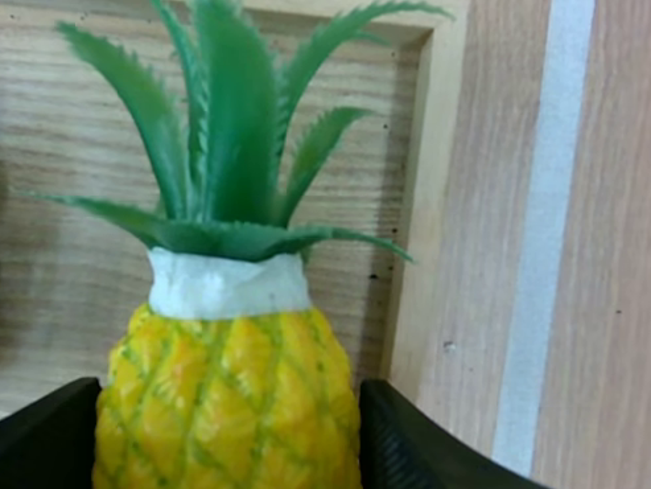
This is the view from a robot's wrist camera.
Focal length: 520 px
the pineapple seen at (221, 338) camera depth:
8.9 cm.
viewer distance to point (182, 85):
13.9 cm.
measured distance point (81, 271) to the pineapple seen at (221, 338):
7.4 cm.
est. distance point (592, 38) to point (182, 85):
11.5 cm.
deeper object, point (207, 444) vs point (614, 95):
Point (614, 95).
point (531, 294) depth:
15.3 cm.
